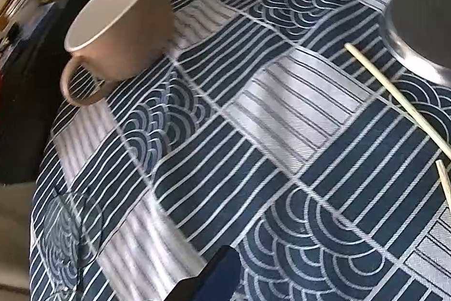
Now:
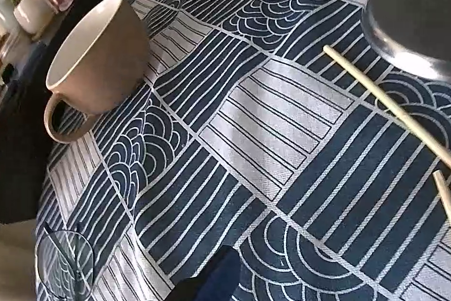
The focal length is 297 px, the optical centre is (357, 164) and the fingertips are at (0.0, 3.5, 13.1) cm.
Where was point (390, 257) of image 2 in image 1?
[397, 229]
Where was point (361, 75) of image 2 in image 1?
[378, 73]
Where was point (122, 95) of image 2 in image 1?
[141, 66]
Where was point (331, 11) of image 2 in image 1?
[352, 11]
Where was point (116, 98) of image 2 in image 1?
[135, 68]
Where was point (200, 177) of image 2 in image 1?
[224, 148]
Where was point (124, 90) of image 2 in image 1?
[143, 61]
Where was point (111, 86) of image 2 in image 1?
[132, 56]
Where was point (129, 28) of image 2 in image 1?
[156, 1]
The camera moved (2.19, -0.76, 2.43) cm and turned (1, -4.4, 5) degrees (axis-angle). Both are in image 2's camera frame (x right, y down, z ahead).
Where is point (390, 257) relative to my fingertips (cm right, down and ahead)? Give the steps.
Same point in image 1: (397, 229)
Lens distortion: small
Without the rotation = (397, 229) rotated by (-1, 4.4, -5) degrees = (427, 231)
Parallax in x = 427 − 390 = 37 px
Pixels from centre = 427 − 357 = 70 px
Depth = (focal length × move right − pixels from centre × move ahead) ÷ parallax = (297 × 2.19 − 70 × 2.43) ÷ 37 = (650.43 − 170.1) ÷ 37 = 480.33 ÷ 37 = 13.0 cm
Right of the camera ≈ 1.5 cm
Down from the camera ≈ 4.3 cm
From the fingertips = (right, down, depth) − fingertips = (1.5, 4.3, 13.0) − (0.0, 3.5, 13.1) = (1.5, 0.8, -0.1) cm
If I closed now, would that point be between the fingertips? yes
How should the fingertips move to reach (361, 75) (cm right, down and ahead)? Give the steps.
Same point in image 1: (378, 73)
Lens distortion: small
Without the rotation = (378, 73) rotated by (-1, 4.4, -5) degrees = (393, 76)
Parallax in x = 393 − 361 = 32 px
Pixels from centre = 393 − 357 = 36 px
Depth = (focal length × move right − pixels from centre × move ahead) ÷ parallax = (297 × 2.19 − 36 × 2.43) ÷ 32 = (650.43 − 87.48) ÷ 32 = 562.95 ÷ 32 = 17.6 cm
Right of the camera ≈ 0.3 cm
Down from the camera ≈ -5.5 cm
From the fingertips = (right, down, depth) − fingertips = (0.3, -5.5, 17.6) − (0.0, 3.5, 13.1) = (0.3, -9.0, 4.5) cm
If I closed now, would that point be between the fingertips? no
